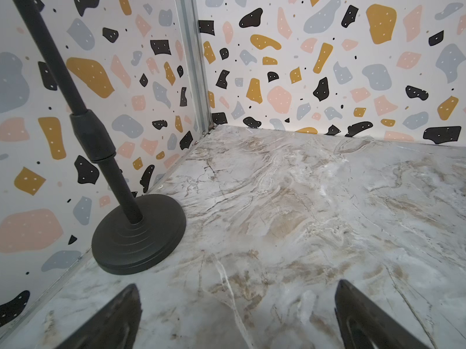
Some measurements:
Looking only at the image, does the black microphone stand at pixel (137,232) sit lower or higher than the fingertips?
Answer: higher
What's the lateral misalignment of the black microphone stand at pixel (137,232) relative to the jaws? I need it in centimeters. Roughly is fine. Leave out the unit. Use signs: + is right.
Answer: -13
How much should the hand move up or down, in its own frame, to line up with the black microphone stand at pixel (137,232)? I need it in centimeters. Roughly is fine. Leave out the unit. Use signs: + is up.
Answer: -8
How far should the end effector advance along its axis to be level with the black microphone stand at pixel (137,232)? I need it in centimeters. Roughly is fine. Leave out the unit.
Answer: 13
